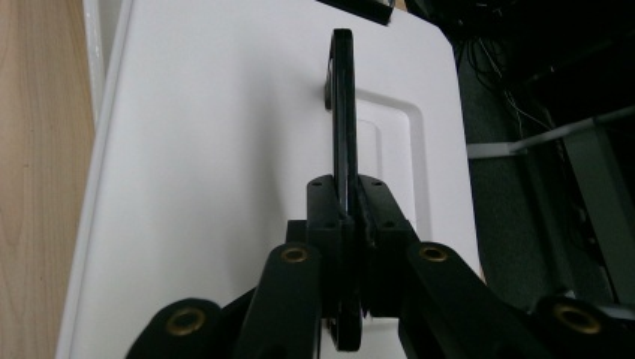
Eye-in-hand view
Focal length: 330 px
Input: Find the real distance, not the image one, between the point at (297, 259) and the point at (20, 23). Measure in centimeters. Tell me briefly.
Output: About 35.0 centimetres.
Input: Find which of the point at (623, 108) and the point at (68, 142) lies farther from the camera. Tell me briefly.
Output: The point at (623, 108).
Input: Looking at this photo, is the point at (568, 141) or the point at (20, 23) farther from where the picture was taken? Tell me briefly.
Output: Looks like the point at (568, 141).
